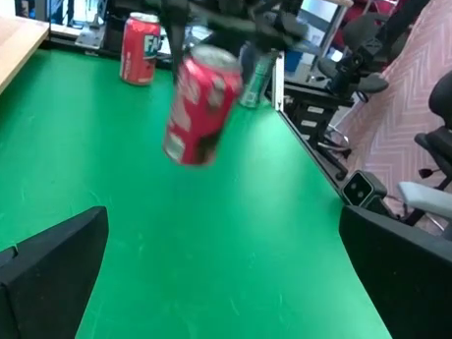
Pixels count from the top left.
To point right at the can, I need to shift 0.006 m left and 0.001 m up.
For the fingertips to be even with the can, the arm must advance 0.234 m.
